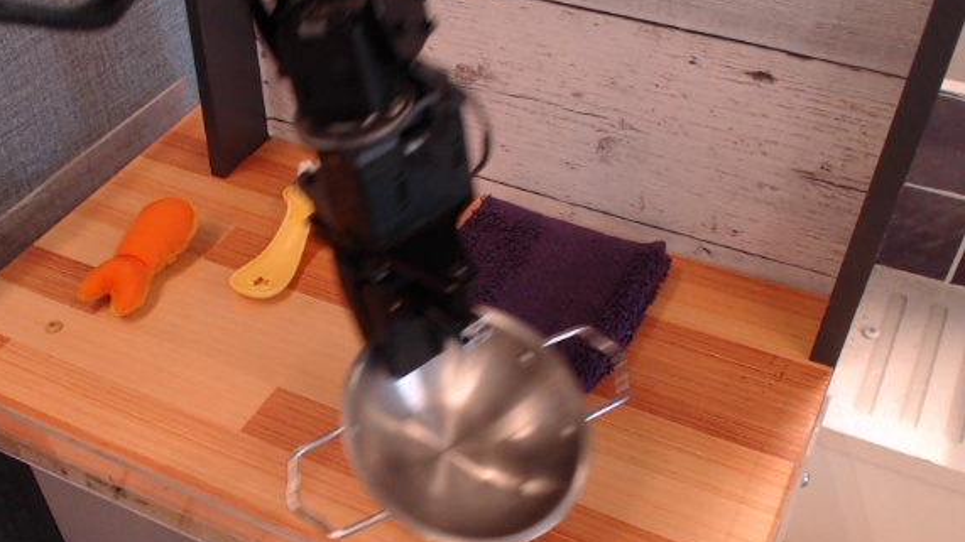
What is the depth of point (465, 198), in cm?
37.0
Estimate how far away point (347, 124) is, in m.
0.332
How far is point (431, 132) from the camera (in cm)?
34.9
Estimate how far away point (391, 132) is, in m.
0.331
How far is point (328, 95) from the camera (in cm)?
32.7
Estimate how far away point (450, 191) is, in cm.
36.6
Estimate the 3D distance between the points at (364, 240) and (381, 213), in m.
0.015
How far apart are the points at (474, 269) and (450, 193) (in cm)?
4.2
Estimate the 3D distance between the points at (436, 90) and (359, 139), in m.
0.035
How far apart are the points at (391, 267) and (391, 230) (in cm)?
2.3
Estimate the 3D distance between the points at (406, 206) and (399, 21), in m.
0.065
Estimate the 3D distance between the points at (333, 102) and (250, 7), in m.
0.038
